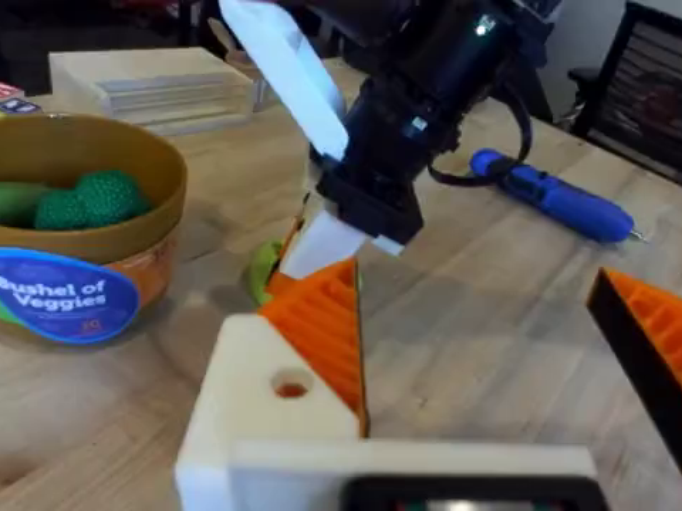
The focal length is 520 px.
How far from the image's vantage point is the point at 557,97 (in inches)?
99.63

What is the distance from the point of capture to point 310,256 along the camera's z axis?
315mm

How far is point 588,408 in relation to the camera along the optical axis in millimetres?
390

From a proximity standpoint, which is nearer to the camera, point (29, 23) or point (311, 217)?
point (311, 217)

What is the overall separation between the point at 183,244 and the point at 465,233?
292 mm

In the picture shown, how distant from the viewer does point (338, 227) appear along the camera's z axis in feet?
0.99

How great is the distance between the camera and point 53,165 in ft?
1.22

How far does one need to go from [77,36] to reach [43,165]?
9.917 feet

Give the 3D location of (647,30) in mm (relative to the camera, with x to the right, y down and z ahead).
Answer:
(901, -662, 1503)

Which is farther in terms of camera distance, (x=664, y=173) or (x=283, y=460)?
(x=664, y=173)

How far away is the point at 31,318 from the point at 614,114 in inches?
72.58

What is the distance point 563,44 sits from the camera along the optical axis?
8.024 feet

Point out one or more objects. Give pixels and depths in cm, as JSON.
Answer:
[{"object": "screwdriver", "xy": [551, 196], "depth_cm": 61.2}, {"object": "bucket", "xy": [47, 220], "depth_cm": 28.2}]

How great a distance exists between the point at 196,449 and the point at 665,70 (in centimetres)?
186.2

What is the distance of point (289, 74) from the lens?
0.27m

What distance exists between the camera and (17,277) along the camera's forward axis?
0.914ft

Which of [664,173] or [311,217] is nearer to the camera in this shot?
[311,217]

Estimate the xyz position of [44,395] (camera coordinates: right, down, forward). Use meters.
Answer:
(-0.170, 0.081, 0.302)
